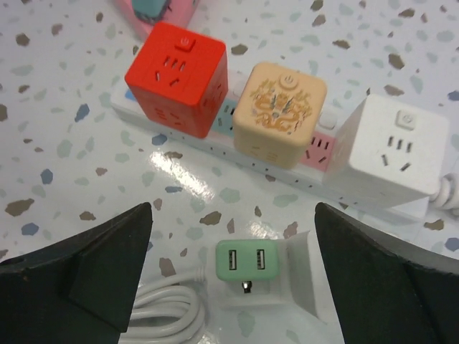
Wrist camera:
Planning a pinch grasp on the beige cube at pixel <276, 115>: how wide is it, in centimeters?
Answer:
about 5.4 centimeters
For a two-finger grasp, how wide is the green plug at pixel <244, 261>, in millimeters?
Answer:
about 23 millimeters
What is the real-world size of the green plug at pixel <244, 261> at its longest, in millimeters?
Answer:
about 36 millimeters
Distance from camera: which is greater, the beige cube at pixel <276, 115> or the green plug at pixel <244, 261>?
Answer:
the beige cube
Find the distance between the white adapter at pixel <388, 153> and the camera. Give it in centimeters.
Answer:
about 18.4 centimeters
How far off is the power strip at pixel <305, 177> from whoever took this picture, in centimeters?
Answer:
about 24.3 centimeters
